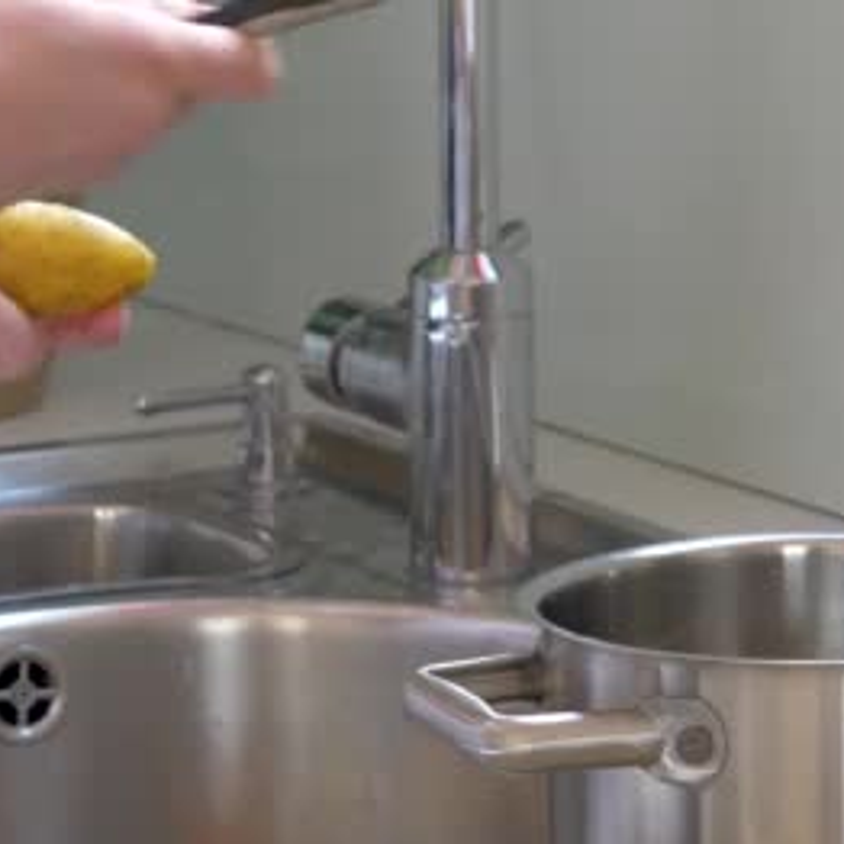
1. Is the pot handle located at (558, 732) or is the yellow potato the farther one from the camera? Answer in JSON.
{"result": "yellow potato"}
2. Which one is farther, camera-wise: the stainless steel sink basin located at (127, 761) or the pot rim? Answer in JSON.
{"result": "stainless steel sink basin"}
